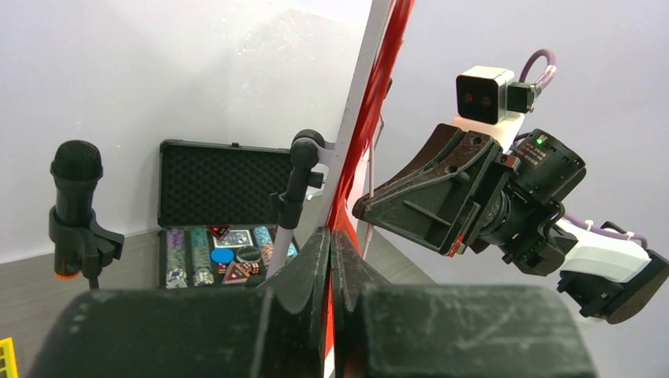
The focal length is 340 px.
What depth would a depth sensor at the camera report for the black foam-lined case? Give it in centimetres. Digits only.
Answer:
83.7
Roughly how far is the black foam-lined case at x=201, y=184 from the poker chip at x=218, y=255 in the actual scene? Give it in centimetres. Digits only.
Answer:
18.4
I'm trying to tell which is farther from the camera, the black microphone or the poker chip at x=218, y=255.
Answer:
poker chip
